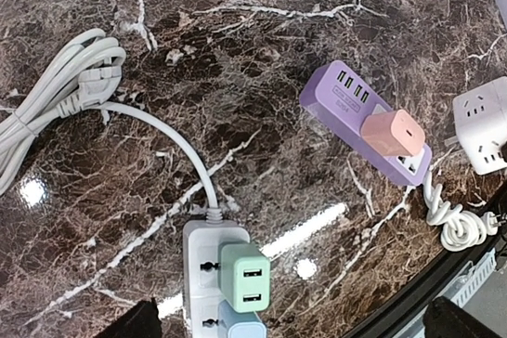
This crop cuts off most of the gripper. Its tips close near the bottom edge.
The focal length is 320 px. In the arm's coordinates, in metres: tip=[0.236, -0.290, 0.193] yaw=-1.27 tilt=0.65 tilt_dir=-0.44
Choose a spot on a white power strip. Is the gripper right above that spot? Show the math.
White power strip: at (202, 236)
Spot straight below the gripper: (204, 235)
Offset right in the picture ≈ -0.001 m
Offset up in the picture ≈ -0.001 m
Picture right, in the arm's axes = (cos(yaw), sin(yaw)) = (cos(-1.27), sin(-1.27)) = (0.296, -0.955)
Picture up, in the arm's axes = (-sin(yaw), cos(yaw)) = (0.955, 0.296)
Move = offset right * picture right + offset up * picture up = -0.001 * (0.296, -0.955) + (-0.001) * (0.955, 0.296) = (-0.001, 0.001) m
New position = tip + move = (0.236, -0.290) + (-0.001, 0.001) = (0.235, -0.289) m
Distance to move = sqrt((-0.001)^2 + 0.001^2) = 0.001 m
Lined up (within 0.02 m)? 0.001 < 0.02, so yes
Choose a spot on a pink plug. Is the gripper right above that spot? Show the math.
Pink plug: at (391, 133)
Spot straight below the gripper: (204, 235)
Offset right in the picture ≈ 0.143 m
Offset up in the picture ≈ 0.077 m
Picture right, in the arm's axes = (cos(yaw), sin(yaw)) = (cos(-1.27), sin(-1.27)) = (0.296, -0.955)
Picture up, in the arm's axes = (-sin(yaw), cos(yaw)) = (0.955, 0.296)
Move = offset right * picture right + offset up * picture up = 0.143 * (0.296, -0.955) + 0.077 * (0.955, 0.296) = (0.116, -0.114) m
New position = tip + move = (0.236, -0.290) + (0.116, -0.114) = (0.352, -0.404) m
Distance to move = sqrt(0.116^2 + (-0.114)^2) = 0.163 m
Lined up (within 0.02 m)? 0.163 >= 0.02, so no
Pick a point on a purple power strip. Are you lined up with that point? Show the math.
Purple power strip: at (337, 97)
Spot straight below the gripper: (204, 235)
Offset right in the picture ≈ 0.118 m
Offset up in the picture ≈ 0.112 m
Picture right, in the arm's axes = (cos(yaw), sin(yaw)) = (cos(-1.27), sin(-1.27)) = (0.296, -0.955)
Picture up, in the arm's axes = (-sin(yaw), cos(yaw)) = (0.955, 0.296)
Move = offset right * picture right + offset up * picture up = 0.118 * (0.296, -0.955) + 0.112 * (0.955, 0.296) = (0.142, -0.080) m
New position = tip + move = (0.236, -0.290) + (0.142, -0.080) = (0.378, -0.370) m
Distance to move = sqrt(0.142^2 + (-0.080)^2) = 0.163 m
Lined up (within 0.02 m)? 0.163 >= 0.02, so no
